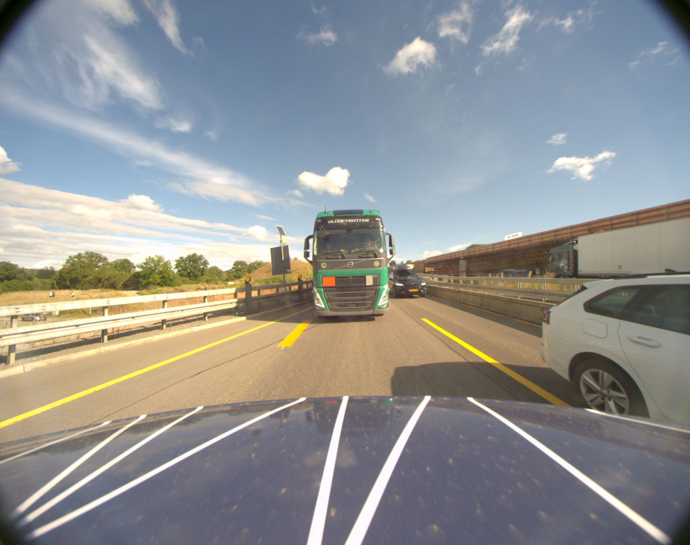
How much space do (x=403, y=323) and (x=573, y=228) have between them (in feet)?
92.0

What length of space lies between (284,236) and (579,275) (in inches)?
865

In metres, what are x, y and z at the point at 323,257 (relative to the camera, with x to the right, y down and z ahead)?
(-0.81, -0.59, 8.35)

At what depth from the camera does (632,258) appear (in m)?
15.1

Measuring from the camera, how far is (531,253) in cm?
3566

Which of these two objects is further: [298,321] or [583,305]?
[298,321]

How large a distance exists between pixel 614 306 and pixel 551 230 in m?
32.9

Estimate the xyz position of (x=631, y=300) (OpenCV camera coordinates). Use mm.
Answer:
(2660, 238, 2261)

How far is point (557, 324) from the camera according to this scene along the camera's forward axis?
9.51 ft

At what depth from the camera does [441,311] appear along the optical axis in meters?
9.86

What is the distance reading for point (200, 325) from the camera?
827cm

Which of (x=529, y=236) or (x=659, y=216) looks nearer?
(x=659, y=216)

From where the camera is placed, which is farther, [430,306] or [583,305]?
[430,306]

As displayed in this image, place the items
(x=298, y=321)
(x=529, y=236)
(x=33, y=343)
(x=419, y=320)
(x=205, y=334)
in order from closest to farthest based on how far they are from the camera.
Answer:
(x=33, y=343) → (x=205, y=334) → (x=419, y=320) → (x=298, y=321) → (x=529, y=236)

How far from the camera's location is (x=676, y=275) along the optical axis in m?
13.1

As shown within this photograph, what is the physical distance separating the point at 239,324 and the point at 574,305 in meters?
8.69

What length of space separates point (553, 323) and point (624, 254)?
1993 cm

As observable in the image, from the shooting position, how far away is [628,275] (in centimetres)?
1531

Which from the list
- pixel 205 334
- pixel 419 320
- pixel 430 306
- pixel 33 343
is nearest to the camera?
pixel 33 343

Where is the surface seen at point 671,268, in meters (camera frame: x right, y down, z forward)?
(17.83, -0.35, 13.27)

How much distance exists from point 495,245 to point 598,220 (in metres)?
14.9

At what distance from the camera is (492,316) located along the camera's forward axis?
27.9 ft

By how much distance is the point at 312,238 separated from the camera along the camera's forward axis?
24.9ft
